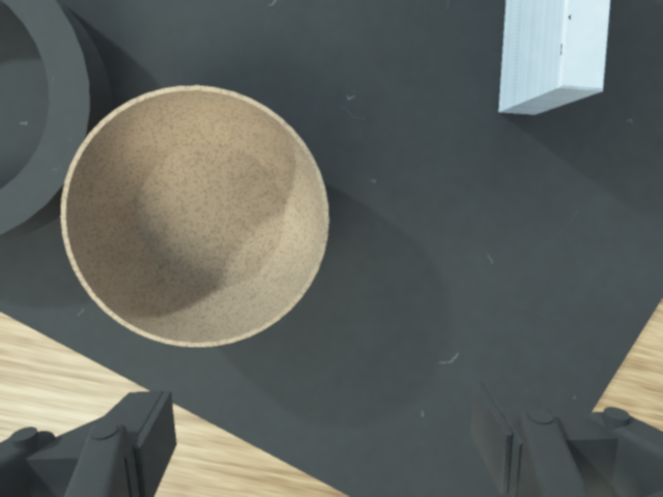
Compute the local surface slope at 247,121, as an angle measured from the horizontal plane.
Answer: ~70 deg.
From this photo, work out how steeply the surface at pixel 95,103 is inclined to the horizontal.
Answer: ~90 deg.
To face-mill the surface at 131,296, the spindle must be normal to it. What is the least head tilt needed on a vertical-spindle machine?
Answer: ~74 deg.
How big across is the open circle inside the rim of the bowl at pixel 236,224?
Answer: ~7.8 cm.
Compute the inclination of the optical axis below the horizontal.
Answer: ~81 deg.
